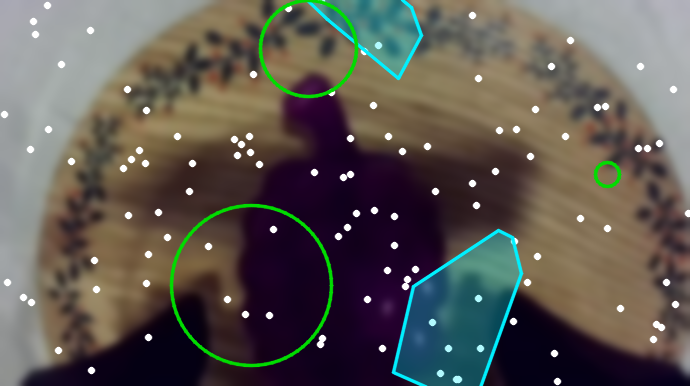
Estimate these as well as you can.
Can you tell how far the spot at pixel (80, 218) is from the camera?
approx. 0.183 meters
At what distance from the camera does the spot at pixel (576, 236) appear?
approx. 0.165 meters
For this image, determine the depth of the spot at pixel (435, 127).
approx. 0.166 meters
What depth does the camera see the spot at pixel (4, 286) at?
approx. 0.198 meters
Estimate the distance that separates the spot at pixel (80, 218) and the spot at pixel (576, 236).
approx. 0.229 meters
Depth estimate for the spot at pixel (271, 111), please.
approx. 0.171 meters
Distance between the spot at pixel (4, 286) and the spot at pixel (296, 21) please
approx. 0.228 meters
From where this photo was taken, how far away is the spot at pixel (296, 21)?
approx. 0.164 meters
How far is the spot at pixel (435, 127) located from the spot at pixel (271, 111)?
approx. 0.066 meters
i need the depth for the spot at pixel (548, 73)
approx. 0.157 meters
